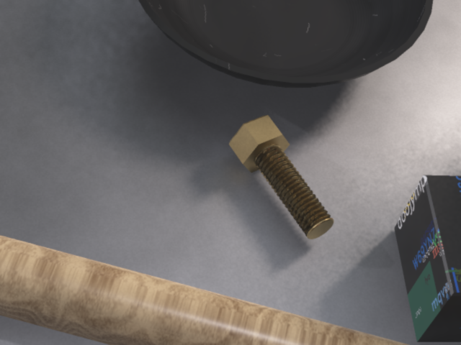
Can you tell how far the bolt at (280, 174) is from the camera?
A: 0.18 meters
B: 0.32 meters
B
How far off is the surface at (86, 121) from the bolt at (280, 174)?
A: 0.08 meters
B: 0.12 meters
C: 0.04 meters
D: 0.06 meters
A
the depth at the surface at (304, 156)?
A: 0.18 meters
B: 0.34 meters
B
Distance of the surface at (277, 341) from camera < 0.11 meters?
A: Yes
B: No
B
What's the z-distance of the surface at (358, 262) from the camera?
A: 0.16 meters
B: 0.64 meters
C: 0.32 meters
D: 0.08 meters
C
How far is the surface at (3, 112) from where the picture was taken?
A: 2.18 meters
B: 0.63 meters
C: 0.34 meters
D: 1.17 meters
C
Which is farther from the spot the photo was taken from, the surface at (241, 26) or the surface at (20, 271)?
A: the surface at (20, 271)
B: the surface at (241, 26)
B
